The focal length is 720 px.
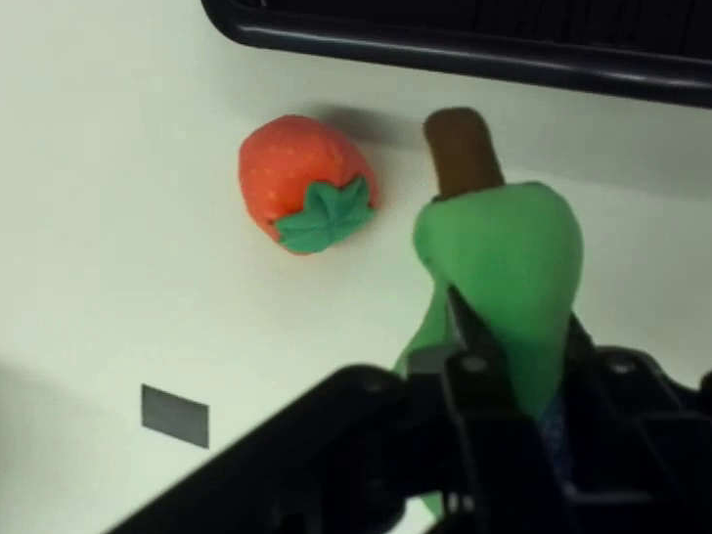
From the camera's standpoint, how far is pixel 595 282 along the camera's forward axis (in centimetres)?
25.6

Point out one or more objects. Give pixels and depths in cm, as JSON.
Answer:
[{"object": "strawberry plush toy", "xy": [287, 168], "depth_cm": 25.4}, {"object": "pear plush toy", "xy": [508, 249], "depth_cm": 14.2}, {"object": "tray", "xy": [483, 60], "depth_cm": 24.3}]

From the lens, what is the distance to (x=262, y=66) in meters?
0.31

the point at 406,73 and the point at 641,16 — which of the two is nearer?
the point at 641,16

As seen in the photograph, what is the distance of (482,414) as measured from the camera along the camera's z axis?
0.348 ft

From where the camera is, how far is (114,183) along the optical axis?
33.8 cm

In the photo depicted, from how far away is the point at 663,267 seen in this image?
24.8cm

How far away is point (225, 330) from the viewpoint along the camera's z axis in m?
0.31

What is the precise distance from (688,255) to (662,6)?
0.09 meters

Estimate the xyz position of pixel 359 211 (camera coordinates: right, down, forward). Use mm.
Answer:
(1, -21, 270)

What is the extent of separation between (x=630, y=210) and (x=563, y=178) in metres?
0.03

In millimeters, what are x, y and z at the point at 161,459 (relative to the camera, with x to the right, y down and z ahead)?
(-86, 85, 322)

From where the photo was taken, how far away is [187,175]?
12.72 inches

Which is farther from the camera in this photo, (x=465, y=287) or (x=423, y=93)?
(x=423, y=93)

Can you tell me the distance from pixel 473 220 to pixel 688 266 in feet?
0.43

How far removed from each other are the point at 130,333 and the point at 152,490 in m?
0.07

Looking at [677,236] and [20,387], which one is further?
[20,387]

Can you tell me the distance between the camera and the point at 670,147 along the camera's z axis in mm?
248
